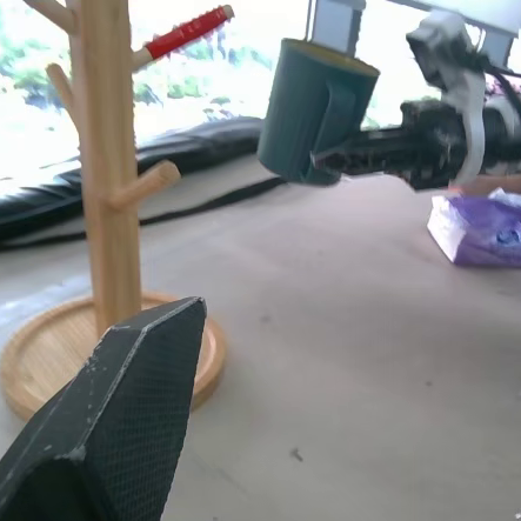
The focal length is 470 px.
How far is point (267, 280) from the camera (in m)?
0.40
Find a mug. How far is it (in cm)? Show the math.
Pixel: (321, 91)
Edge pixels: (287, 179), (333, 50)
Size in pixels = sqrt((333 - 287)^2 + (179 - 50)^2) = 137 px
Actual size ≈ 9.8 cm
Distance from the camera = focal length * actual size / size in pixels = 470 * 9.8 / 137 = 33.6 cm
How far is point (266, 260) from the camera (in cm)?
43.3
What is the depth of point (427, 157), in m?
0.33
